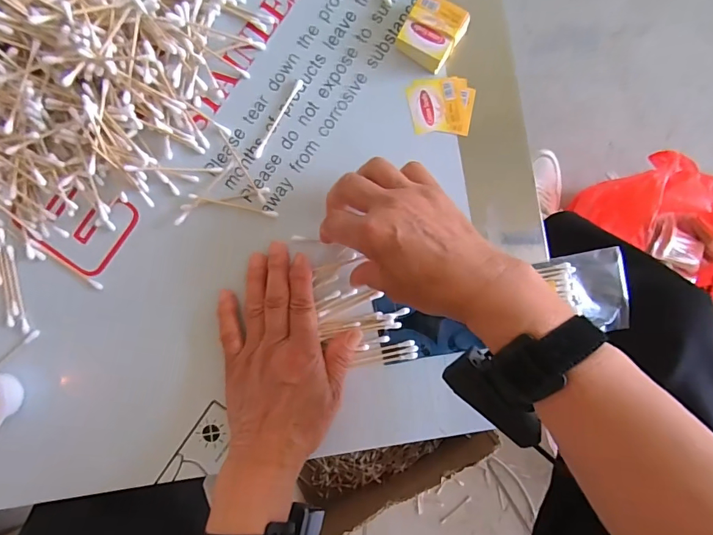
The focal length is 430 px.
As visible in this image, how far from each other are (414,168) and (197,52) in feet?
0.641

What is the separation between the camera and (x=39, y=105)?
0.342 m

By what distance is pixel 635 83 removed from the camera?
80.3 cm

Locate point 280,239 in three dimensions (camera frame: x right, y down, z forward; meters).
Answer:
(-0.061, -0.022, 0.356)

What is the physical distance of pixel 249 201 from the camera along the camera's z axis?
0.362 m

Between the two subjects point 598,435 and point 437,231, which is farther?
point 437,231

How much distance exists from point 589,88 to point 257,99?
2.342ft

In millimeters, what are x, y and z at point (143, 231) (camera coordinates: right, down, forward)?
(-173, -29, 363)

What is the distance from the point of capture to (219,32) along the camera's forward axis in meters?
0.361

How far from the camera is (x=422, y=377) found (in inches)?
13.60

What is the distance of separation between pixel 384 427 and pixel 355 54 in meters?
0.307

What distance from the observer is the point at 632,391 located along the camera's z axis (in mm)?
211

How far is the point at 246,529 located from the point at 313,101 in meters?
0.323

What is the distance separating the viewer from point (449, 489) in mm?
759

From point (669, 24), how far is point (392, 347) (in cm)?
86.1

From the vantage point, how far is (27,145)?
14.07 inches

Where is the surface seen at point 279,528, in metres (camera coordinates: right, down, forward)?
(-0.051, 0.175, 0.279)

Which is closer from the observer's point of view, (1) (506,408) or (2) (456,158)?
(1) (506,408)

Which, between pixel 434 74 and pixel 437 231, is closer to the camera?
pixel 437 231

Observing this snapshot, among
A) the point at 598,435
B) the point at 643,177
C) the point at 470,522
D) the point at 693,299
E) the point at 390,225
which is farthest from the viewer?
the point at 470,522

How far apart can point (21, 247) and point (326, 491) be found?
0.609m

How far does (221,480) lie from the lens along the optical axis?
300mm

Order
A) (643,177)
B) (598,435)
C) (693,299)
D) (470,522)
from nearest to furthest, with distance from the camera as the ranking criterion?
1. (598,435)
2. (693,299)
3. (643,177)
4. (470,522)
